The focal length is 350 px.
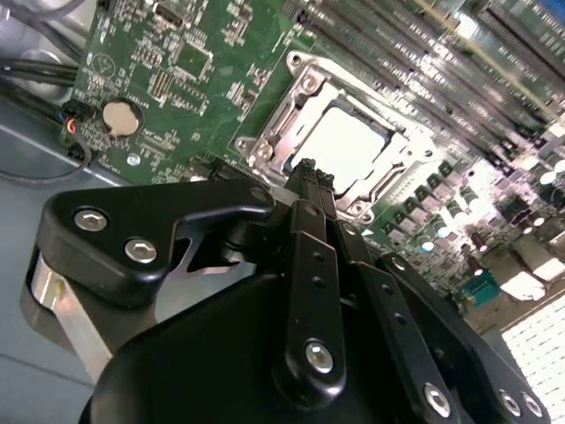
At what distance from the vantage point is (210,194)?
10.1 centimetres

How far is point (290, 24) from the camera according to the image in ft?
0.562

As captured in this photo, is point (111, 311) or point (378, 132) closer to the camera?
point (111, 311)

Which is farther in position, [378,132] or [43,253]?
[378,132]

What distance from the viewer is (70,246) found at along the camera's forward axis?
6.7cm

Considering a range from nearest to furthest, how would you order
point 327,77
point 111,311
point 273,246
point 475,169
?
point 111,311 → point 273,246 → point 327,77 → point 475,169

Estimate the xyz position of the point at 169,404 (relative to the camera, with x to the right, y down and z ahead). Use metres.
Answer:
(-0.017, 0.029, 0.051)

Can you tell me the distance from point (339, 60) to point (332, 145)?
4.4cm

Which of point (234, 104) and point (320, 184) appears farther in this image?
point (234, 104)

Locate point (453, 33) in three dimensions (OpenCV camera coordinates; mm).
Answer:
(84, -86, 169)

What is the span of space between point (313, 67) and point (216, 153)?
0.247ft

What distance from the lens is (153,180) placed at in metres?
0.224

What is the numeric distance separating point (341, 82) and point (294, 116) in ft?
0.098

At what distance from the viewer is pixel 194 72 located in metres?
0.186

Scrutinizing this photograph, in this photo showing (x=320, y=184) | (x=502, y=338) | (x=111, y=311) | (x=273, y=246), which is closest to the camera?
(x=111, y=311)

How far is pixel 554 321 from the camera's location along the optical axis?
0.211 metres

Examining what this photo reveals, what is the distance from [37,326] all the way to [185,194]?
4.7 cm

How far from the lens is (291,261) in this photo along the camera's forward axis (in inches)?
3.42

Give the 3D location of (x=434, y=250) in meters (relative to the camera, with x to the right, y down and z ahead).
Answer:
(0.108, 0.028, 0.245)

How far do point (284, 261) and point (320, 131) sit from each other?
4.59 inches

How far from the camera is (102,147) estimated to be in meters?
0.213

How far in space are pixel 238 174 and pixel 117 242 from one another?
0.476 ft

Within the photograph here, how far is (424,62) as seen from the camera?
0.576 feet
